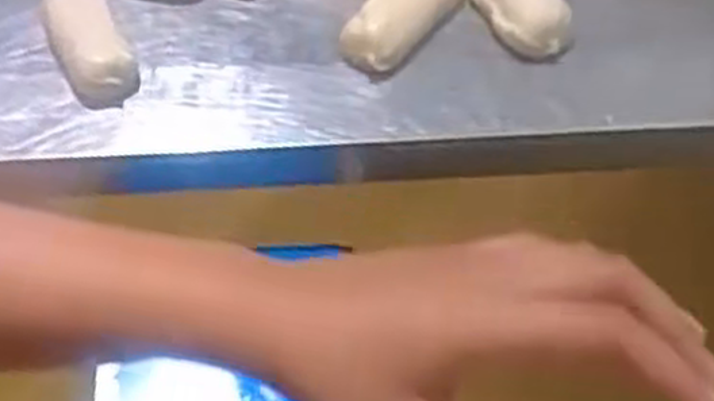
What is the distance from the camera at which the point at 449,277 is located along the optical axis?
361mm

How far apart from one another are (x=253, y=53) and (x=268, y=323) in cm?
36.1

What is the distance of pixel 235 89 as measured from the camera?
69.8 cm

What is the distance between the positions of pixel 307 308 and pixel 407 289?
0.037 metres

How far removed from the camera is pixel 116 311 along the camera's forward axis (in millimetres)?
396

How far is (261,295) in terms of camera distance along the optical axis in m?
0.382

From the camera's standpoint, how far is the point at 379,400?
39.3cm

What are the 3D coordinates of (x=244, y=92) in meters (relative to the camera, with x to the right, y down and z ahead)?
(-0.075, -0.072, 0.697)

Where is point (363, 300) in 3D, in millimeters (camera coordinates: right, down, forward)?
(1, 33, 364)

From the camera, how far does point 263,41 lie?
2.361 feet

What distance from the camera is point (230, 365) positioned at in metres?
0.419

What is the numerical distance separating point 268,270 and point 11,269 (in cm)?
9.6

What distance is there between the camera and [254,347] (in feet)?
1.323

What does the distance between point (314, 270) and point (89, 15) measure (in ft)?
1.282

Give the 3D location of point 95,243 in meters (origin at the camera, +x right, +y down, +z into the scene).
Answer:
(-0.101, 0.017, 0.401)

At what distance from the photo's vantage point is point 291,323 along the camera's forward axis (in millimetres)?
381
